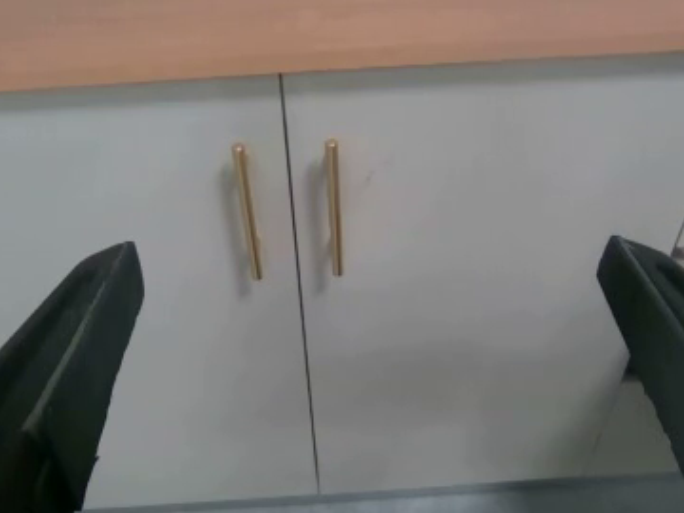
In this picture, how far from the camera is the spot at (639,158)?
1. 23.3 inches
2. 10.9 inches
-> 1
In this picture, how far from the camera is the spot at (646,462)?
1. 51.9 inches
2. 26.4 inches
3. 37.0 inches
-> 3
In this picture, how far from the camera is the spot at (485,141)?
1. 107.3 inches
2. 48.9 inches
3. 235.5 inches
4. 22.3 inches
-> 4
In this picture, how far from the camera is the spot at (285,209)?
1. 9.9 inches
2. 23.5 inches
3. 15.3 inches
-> 2
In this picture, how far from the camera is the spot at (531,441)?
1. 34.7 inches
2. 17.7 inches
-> 1
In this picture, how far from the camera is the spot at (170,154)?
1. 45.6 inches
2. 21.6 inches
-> 2
